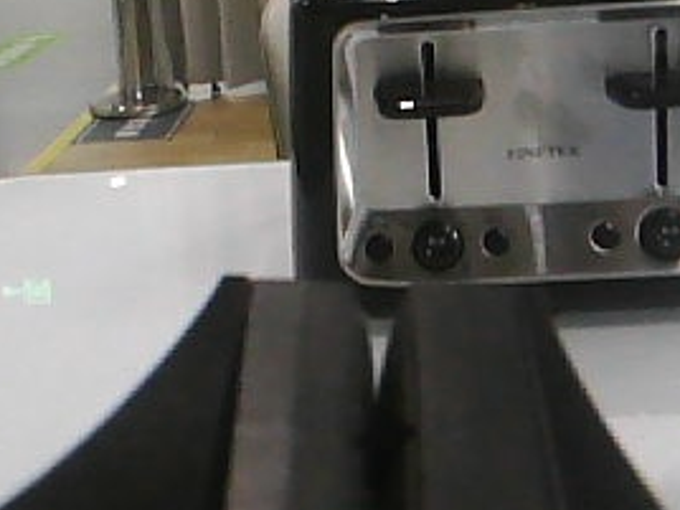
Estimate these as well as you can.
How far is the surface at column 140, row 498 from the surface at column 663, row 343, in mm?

571 millimetres

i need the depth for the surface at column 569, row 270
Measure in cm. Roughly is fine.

64 centimetres

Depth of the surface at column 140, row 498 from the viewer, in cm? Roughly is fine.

8 centimetres

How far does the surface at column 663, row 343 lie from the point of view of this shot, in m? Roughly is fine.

0.63 metres

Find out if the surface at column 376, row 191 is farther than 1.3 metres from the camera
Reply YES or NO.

NO

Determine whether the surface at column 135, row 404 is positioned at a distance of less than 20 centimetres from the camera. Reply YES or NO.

YES

